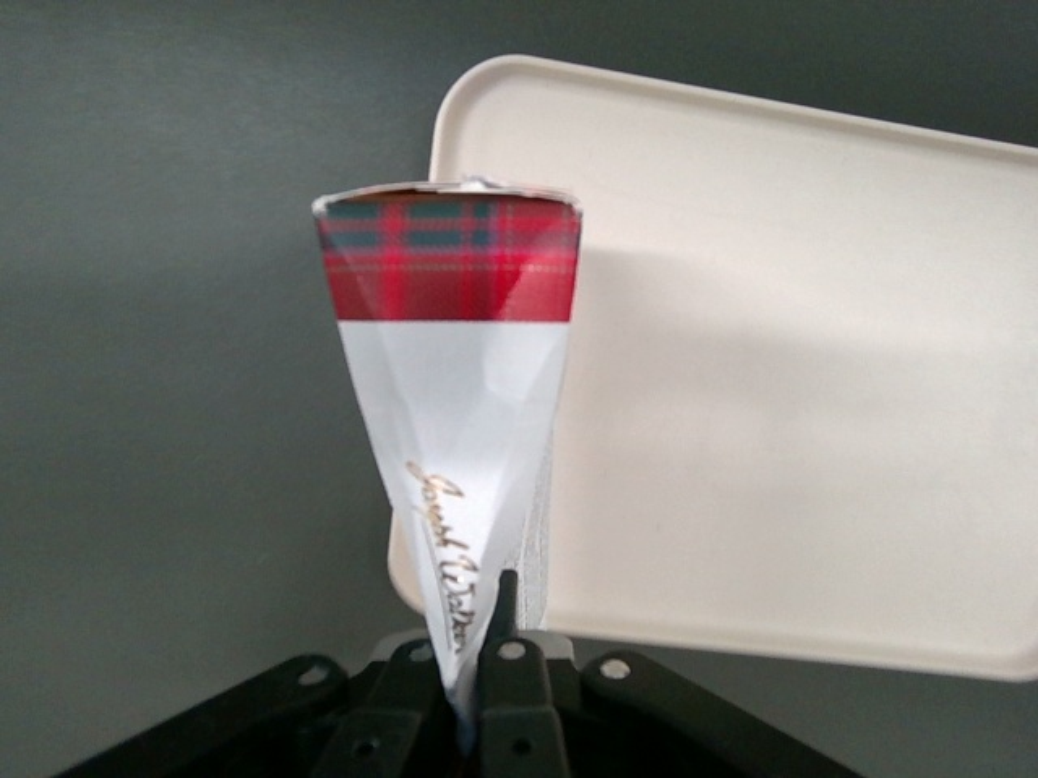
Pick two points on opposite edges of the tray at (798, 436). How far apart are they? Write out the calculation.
True size ≈ 27.2 cm
Edge pixels: (711, 647), (766, 100)
Size in the image = sqrt((766 - 711)^2 + (647 - 100)^2) = 550 px
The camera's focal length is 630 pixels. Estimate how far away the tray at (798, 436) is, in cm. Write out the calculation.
Distance from the camera = focal length * true size / size in the image = 630 * 27.2 / 550 = 31.2 cm
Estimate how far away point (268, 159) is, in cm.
27.2
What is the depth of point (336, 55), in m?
0.263
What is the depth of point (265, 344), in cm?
29.2
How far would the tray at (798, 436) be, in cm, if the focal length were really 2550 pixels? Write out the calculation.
Distance from the camera = focal length * true size / size in the image = 2550 * 27.2 / 550 = 126.1 cm
